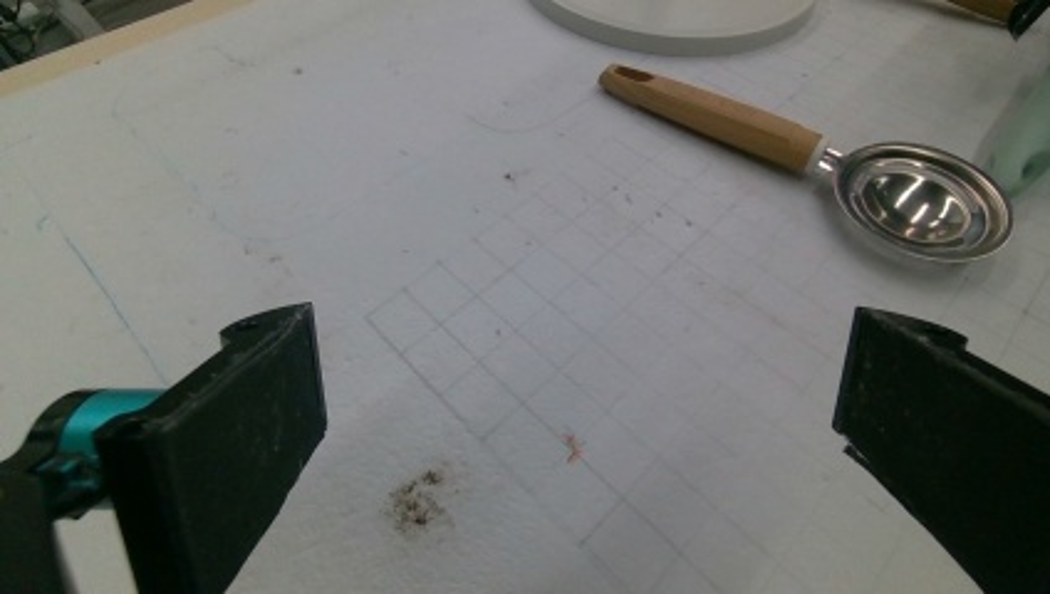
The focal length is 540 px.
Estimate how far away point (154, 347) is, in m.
0.211
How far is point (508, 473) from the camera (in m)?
0.184
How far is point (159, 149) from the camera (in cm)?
27.6
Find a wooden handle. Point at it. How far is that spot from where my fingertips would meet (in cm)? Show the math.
Where the fingertips would meet: pixel (570, 332), depth ≈ 11.4 cm
Wooden handle: pixel (716, 117), depth ≈ 26.8 cm
Forward = object depth - fingertip depth = 26.8 - 11.4 = 15.4 cm
Right of the fingertips ≈ 8.6 cm
Down from the fingertips ≈ -9.7 cm
Total distance = √(forward² + right² + down²) = √(15.4² + 8.6² + (-9.7)²) = 20.1 cm
